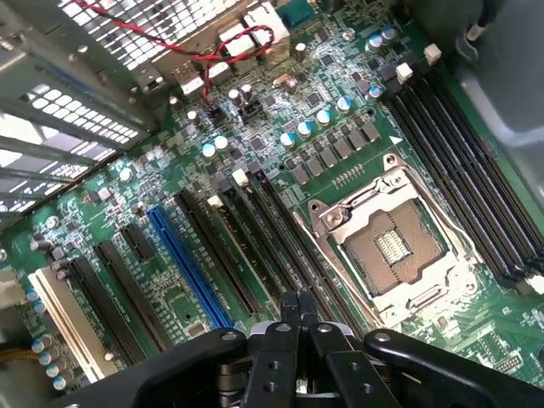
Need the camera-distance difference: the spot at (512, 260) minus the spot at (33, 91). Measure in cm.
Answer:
about 8.0cm
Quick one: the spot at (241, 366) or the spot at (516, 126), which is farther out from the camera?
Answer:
the spot at (516, 126)
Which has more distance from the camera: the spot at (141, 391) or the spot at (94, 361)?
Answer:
the spot at (94, 361)
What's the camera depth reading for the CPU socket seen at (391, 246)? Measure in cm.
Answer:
about 20.9cm
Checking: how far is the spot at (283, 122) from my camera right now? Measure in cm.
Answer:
about 21.4cm
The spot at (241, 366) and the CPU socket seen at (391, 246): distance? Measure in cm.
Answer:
about 14.0cm
